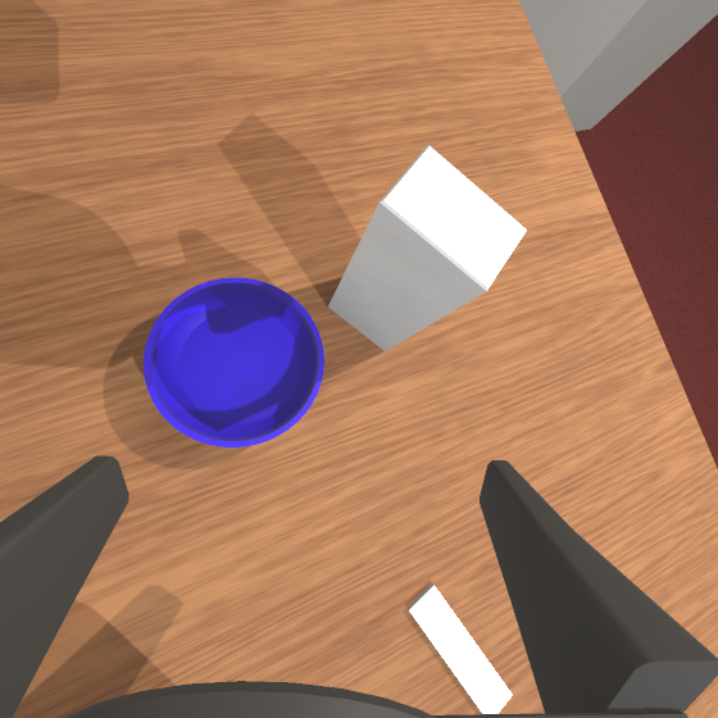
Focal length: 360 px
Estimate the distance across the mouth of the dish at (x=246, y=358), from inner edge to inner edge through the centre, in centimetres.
8.2
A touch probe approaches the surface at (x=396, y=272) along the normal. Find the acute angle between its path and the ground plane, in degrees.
0
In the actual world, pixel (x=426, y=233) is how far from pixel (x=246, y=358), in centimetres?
12.9
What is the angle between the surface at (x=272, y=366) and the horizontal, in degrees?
0
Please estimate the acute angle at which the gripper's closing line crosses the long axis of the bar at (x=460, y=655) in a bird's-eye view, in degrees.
53
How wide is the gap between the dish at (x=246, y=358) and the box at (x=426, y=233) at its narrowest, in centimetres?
1.9
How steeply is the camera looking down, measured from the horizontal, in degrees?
74
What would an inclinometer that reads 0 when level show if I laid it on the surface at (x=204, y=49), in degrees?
0
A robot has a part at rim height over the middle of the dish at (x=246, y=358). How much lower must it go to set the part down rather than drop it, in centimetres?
2.1
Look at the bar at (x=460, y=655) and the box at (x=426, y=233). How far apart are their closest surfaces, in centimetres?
14.2
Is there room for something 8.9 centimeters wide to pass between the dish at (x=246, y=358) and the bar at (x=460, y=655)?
Yep
